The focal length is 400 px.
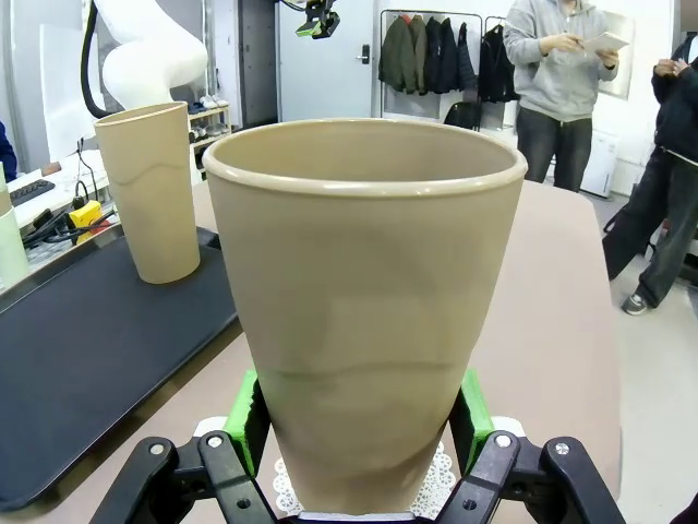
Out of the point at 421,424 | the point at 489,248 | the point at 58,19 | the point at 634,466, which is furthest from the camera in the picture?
the point at 58,19

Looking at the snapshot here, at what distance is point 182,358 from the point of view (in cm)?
26.7

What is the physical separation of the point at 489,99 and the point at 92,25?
343.9 cm

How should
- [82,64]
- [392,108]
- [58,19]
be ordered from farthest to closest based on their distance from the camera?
[392,108] > [58,19] > [82,64]

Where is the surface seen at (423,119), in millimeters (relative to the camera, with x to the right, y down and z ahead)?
(754, -1606, 3906)

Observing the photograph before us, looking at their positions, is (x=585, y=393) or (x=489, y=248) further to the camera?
(x=585, y=393)

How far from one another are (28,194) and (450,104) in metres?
3.758

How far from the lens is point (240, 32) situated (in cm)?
439.7

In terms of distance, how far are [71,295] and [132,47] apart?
472mm

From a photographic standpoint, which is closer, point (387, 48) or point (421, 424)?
point (421, 424)

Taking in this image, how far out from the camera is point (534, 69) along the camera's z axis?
56.74 inches

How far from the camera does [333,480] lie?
0.391 feet

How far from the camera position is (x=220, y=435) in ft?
0.335

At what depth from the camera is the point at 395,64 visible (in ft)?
11.404

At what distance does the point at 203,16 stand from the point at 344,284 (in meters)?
3.810

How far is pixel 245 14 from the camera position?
14.221ft

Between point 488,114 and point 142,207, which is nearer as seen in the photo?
point 142,207

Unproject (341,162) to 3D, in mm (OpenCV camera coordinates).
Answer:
(-3, -37, 129)

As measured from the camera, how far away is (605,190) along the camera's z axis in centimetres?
323.1

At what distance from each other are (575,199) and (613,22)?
3492 millimetres

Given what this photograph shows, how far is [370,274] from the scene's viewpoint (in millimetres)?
71

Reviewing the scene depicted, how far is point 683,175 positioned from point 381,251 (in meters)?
1.880

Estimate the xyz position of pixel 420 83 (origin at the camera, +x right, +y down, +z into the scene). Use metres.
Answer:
(0.649, -1.789, 3.426)
